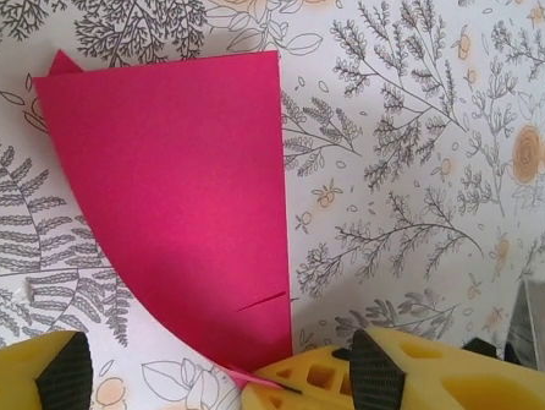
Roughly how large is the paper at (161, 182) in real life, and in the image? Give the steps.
Actual span ~ 9.4 cm
Endpoints: (156, 65), (169, 328)
Apparent span = sqrt((169 - 156)**2 + (328 - 65)**2) = 263 px
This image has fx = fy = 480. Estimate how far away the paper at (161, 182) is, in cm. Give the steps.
Depth = focal length * actual span / apparent span = 480 * 9.4 / 263 = 17.2 cm
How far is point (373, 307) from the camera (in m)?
0.243
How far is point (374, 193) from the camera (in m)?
0.235
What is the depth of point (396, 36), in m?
0.232
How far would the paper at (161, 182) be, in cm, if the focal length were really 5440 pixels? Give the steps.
Depth = focal length * actual span / apparent span = 5440 * 9.4 / 263 = 194.4 cm
